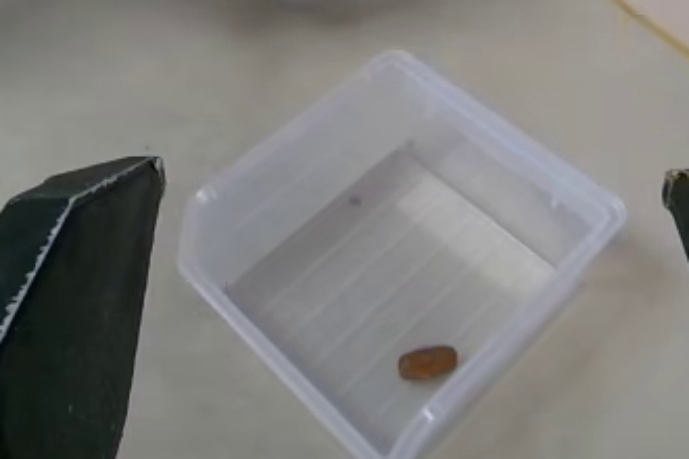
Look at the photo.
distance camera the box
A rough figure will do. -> 26 centimeters
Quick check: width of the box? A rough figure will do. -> 11 centimeters
